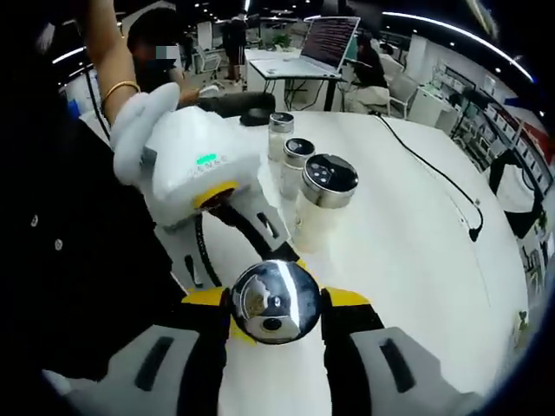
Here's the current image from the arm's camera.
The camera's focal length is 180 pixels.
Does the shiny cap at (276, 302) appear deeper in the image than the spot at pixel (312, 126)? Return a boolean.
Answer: false
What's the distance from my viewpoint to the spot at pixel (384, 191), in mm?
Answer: approximately 319 millimeters
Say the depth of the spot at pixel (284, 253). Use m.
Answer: approximately 0.158 meters
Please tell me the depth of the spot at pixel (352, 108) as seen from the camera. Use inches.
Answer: approximately 65.1 inches
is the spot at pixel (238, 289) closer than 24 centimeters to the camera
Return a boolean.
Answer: true
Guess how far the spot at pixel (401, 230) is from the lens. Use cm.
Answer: approximately 26.5 centimeters
